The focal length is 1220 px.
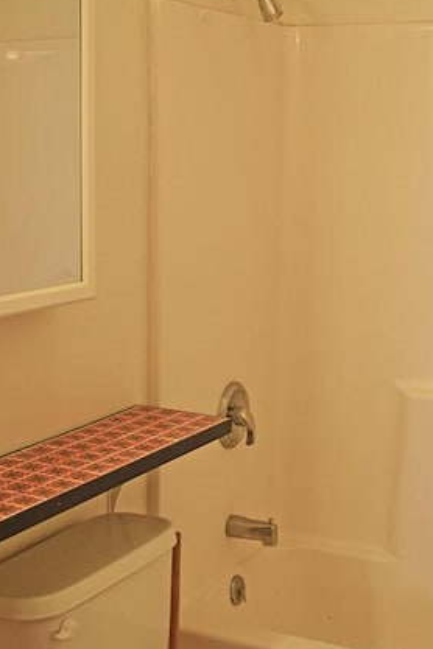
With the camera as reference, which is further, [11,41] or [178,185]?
[178,185]

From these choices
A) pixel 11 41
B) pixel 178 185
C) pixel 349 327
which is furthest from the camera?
pixel 349 327

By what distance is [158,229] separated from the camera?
2.72m

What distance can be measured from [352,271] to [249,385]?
416 millimetres

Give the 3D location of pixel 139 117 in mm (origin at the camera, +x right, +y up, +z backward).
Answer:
(-167, 449, -2661)

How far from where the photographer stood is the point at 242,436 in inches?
118

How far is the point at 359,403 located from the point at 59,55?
1.46 meters

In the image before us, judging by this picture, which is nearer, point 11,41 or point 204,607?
point 11,41

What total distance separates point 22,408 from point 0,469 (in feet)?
0.57

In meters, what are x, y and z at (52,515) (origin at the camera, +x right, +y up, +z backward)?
(-0.27, -0.32, -2.02)

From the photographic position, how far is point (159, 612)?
242 cm

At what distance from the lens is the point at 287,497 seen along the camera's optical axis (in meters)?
3.43

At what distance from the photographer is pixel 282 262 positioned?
335cm

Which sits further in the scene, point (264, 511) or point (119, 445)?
point (264, 511)

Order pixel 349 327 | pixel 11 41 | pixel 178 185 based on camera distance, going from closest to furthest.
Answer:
pixel 11 41 → pixel 178 185 → pixel 349 327

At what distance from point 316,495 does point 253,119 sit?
1.05 m

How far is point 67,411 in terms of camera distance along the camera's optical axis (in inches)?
97.4

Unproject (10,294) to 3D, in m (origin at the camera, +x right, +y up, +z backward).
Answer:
(-0.36, 0.05, -2.11)

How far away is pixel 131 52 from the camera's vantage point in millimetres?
2613

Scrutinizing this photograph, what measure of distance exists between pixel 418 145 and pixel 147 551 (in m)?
1.39

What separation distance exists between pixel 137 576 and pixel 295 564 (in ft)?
3.63

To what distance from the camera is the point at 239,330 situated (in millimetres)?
3123

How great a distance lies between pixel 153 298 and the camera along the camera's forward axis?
274 cm
